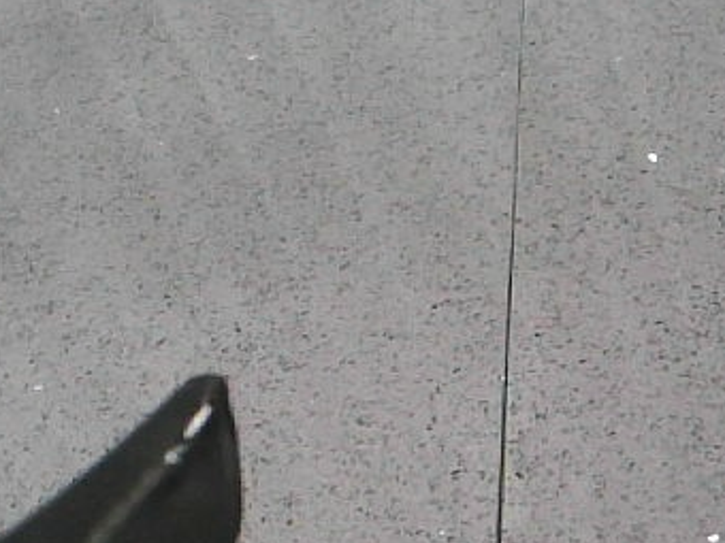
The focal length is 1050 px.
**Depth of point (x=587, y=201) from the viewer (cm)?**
Point (x=587, y=201) sits about 45.8 cm away.

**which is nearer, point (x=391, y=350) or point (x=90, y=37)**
Should be point (x=391, y=350).

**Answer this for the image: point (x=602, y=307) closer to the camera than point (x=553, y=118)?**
yes

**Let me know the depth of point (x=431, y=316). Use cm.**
It's 44.2 cm away.

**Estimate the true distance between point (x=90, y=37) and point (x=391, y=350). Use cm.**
31.6 cm or so.

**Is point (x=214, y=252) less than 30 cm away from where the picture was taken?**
no

